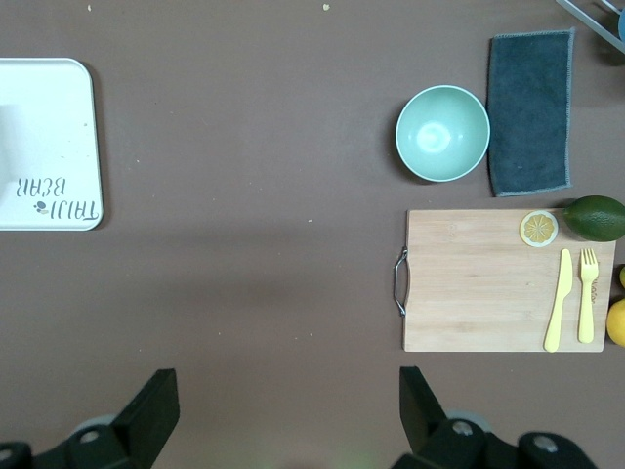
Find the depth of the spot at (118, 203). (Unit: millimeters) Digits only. 612
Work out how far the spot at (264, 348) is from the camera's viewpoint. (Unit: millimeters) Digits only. 646
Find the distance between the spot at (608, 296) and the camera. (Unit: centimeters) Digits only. 61.6
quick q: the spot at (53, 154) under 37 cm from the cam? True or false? False
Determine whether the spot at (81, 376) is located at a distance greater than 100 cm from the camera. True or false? False
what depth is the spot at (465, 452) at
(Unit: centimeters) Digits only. 9.4
